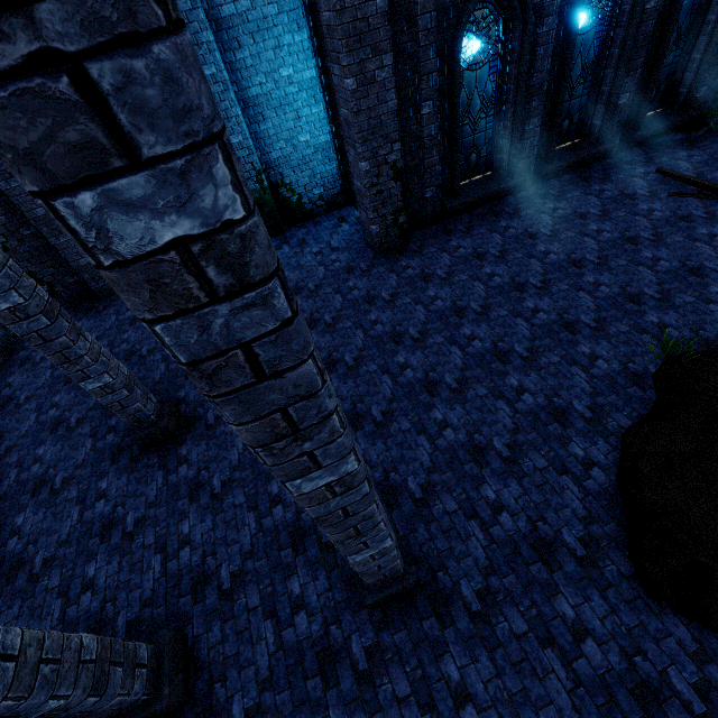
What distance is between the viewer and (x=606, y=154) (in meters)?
10.9

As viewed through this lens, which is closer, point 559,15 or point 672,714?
point 672,714

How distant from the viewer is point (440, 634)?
425cm

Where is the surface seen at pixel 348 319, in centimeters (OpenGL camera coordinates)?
(-25, 93, -836)

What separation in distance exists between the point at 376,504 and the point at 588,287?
7235 mm

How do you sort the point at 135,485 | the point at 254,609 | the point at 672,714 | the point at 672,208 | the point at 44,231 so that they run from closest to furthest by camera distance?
1. the point at 672,714
2. the point at 254,609
3. the point at 135,485
4. the point at 672,208
5. the point at 44,231

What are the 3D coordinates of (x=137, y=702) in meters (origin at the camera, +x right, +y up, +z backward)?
(-2.36, -3.67, -3.83)

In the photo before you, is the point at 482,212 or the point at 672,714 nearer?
the point at 672,714

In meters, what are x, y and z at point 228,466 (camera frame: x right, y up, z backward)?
(-2.31, -1.89, -6.34)

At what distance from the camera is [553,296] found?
7.59 meters

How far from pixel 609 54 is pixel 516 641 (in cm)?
1293

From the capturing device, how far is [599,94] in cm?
977

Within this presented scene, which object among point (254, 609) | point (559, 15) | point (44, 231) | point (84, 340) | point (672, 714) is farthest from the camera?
point (44, 231)

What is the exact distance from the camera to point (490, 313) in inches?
300

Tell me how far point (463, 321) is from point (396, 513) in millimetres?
4199

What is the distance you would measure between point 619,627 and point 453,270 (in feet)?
23.2

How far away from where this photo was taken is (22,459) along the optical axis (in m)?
7.36

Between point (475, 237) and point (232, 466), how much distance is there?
8.10 meters

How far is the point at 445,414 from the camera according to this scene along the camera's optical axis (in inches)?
244

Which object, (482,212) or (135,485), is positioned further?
(482,212)

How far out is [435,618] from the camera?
4355 mm

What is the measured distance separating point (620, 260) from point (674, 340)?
246 cm

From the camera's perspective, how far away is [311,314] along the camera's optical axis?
8727mm
